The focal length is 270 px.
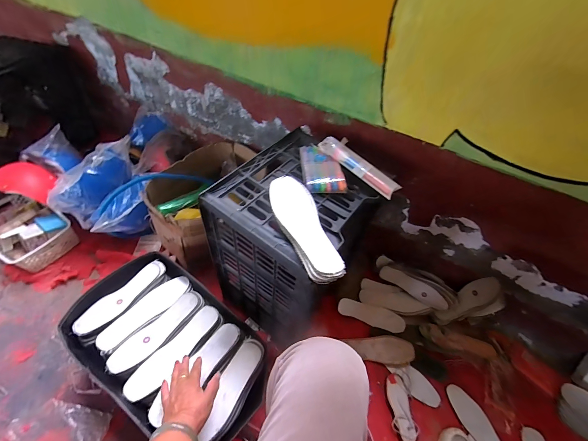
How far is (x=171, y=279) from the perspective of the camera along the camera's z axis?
2.538 ft

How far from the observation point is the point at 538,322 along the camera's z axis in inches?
32.77

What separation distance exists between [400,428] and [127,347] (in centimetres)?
70.1

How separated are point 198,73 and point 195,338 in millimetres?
788

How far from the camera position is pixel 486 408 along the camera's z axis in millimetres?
739

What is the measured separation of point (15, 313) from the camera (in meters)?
0.787

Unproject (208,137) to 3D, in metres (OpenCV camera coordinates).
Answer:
(-0.339, -0.328, 1.079)

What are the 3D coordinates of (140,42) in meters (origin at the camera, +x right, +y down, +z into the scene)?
(-0.518, -0.598, 0.914)

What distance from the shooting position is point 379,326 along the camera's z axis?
857 millimetres

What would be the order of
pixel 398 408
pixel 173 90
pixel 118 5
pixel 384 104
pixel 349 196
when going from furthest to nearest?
pixel 173 90 > pixel 118 5 > pixel 398 408 > pixel 384 104 > pixel 349 196

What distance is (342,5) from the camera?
0.558 metres

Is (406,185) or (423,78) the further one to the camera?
(406,185)

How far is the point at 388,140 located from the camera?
71.1 cm

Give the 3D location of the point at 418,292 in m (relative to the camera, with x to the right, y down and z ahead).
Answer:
(0.410, 0.238, 0.897)

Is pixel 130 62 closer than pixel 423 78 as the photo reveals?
No

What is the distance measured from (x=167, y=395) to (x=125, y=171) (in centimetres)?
68.5

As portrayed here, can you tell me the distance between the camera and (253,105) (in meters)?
0.846

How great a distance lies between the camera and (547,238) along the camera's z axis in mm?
681

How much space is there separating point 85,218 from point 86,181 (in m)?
0.153

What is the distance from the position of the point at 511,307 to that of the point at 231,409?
2.845 feet

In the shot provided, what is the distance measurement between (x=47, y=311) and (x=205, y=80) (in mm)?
849

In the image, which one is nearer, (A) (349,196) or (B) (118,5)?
(A) (349,196)

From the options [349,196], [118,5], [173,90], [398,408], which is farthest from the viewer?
[173,90]
